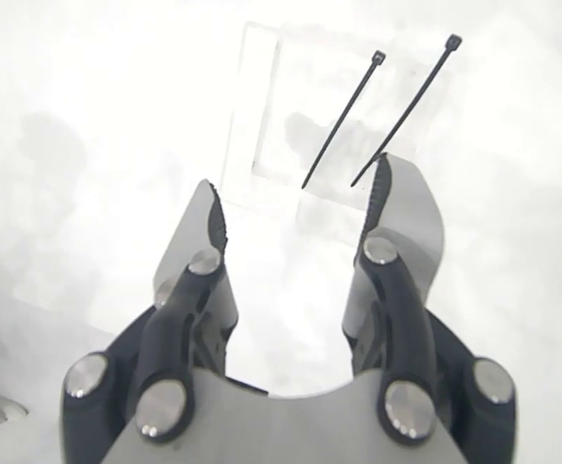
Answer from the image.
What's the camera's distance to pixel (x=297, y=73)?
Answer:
6.8 in
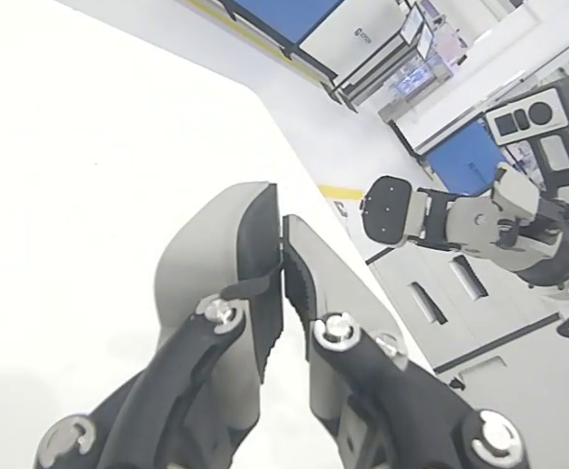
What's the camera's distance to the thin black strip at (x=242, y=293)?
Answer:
4.0 in
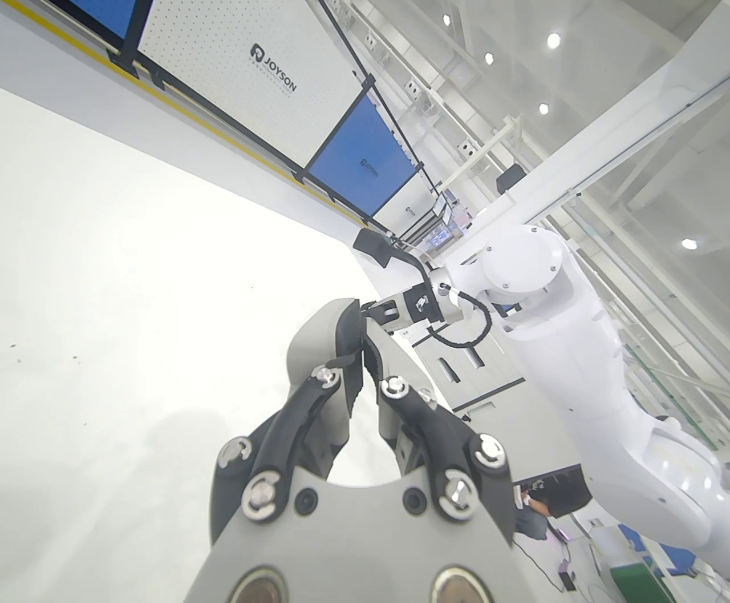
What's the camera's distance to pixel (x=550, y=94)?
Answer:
128.1 in
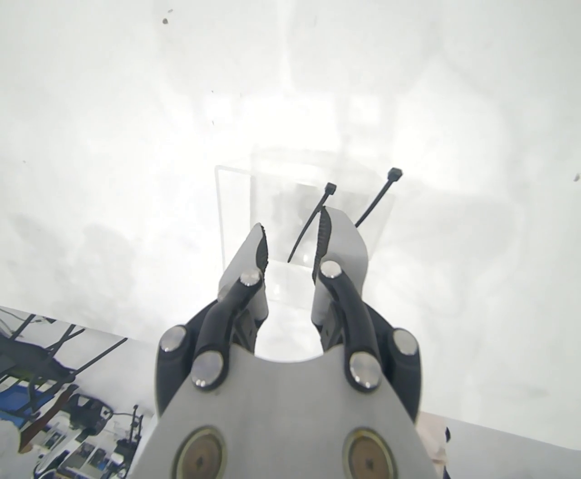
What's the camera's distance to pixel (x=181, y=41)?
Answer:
4.6 in
